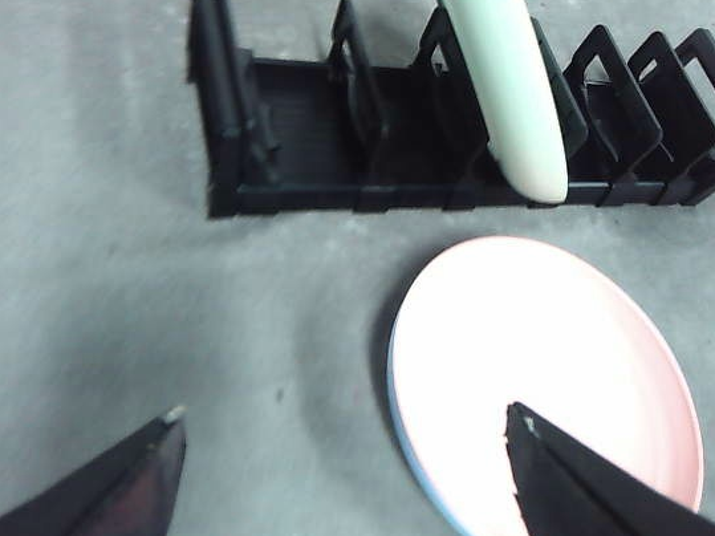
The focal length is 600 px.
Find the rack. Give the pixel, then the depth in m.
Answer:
[443, 133], 0.410 m

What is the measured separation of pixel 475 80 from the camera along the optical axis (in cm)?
32.0

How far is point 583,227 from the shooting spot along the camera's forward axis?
453mm

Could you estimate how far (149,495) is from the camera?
102 millimetres

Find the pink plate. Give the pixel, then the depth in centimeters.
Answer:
[549,385], 37.8 centimeters

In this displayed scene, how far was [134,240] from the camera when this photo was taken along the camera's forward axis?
0.335m

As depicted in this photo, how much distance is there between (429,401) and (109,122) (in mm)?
252

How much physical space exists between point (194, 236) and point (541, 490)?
0.282 metres

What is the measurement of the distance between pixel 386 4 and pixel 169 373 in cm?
35.2

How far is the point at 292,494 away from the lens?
0.299m

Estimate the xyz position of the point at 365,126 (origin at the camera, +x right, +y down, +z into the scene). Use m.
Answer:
(0.005, -0.089, 0.380)

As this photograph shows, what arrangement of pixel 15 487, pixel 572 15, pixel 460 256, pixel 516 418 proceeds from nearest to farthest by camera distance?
pixel 516 418, pixel 15 487, pixel 460 256, pixel 572 15

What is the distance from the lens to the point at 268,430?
0.310 m

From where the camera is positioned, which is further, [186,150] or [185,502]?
[186,150]

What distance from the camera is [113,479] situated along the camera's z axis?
0.091 m

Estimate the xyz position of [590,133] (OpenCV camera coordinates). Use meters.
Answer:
(0.182, -0.105, 0.476)

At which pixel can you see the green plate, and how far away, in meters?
(502, 74), 0.294 meters

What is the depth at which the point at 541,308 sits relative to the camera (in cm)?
40.2

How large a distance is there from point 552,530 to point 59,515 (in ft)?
0.247

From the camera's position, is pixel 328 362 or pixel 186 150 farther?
pixel 186 150
